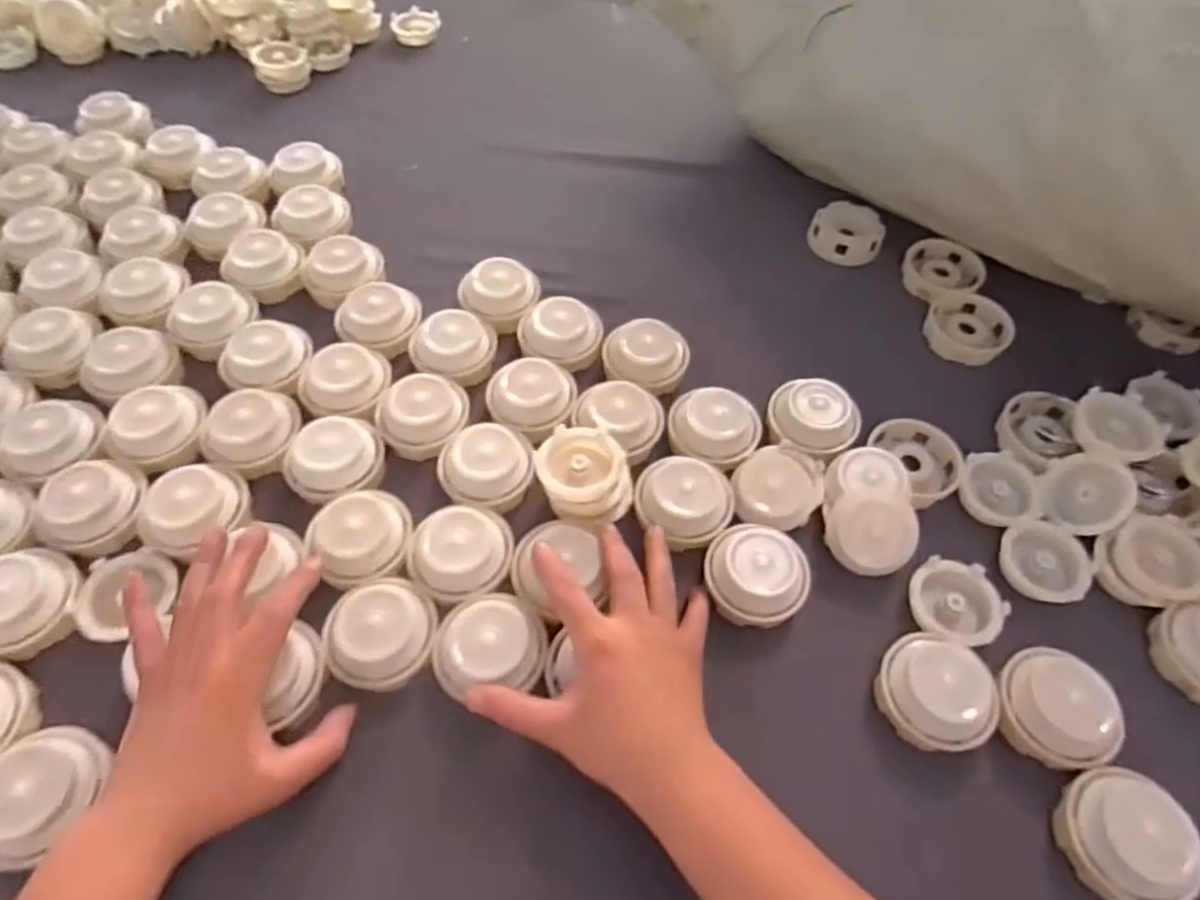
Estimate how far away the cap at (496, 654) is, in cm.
40.4
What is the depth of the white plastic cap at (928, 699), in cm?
40.1
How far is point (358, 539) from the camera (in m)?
0.428
